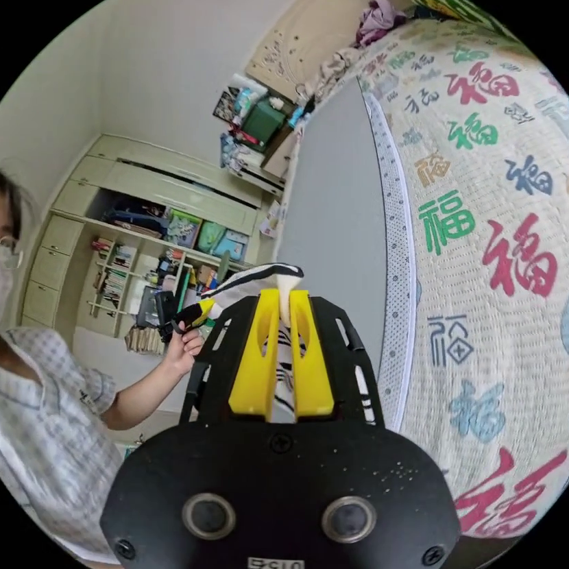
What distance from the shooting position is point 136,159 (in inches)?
66.40

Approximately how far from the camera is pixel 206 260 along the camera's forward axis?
6.683 ft

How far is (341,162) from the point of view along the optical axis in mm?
499

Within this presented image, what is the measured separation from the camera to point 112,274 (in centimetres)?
178.4

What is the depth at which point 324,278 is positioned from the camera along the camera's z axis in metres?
0.43

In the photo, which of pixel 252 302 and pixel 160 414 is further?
pixel 160 414

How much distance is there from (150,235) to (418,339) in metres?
2.35

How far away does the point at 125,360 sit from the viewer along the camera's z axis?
1743 millimetres

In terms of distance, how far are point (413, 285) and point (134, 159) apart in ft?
9.67

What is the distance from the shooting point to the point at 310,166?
0.68m

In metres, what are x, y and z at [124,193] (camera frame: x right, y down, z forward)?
(-1.846, -1.080, 1.644)

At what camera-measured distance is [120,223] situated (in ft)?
5.37

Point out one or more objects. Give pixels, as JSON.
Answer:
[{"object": "bed", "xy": [502, 249]}]

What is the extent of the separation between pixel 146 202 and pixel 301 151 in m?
2.00

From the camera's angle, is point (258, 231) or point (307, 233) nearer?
point (307, 233)

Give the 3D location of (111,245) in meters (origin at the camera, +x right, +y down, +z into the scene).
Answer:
(-2.114, -0.503, 1.778)

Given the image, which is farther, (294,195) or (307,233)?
(294,195)

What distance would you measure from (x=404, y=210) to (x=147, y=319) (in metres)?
2.39
